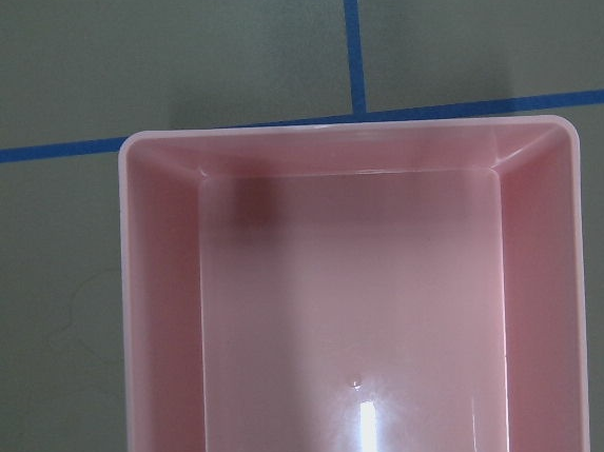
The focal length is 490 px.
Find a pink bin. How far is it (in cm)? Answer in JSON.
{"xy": [354, 295], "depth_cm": 36.2}
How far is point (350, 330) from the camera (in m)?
0.36
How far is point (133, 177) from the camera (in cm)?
27.4
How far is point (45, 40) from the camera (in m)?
0.37
